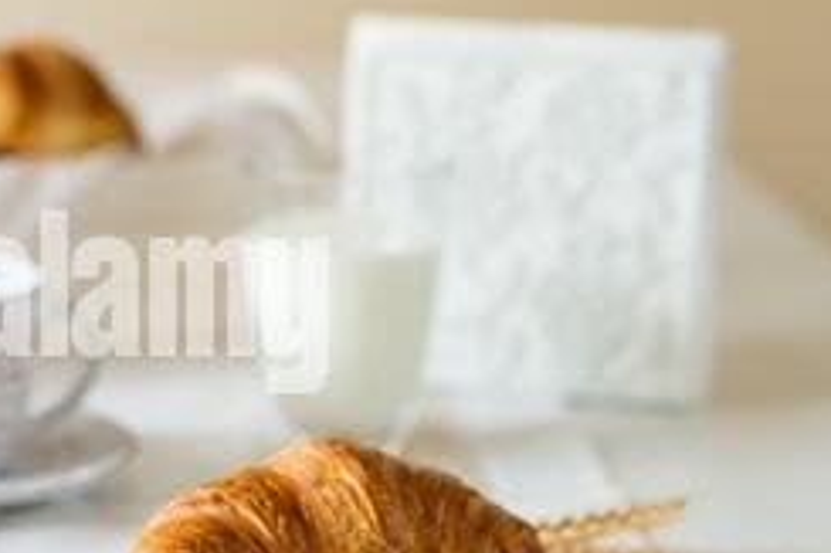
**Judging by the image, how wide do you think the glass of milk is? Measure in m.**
0.08 m.

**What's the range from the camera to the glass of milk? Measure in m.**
1.50 m.

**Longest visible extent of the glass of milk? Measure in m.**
0.12 m.

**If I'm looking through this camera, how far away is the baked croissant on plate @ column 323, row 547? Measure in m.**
1.18 m.

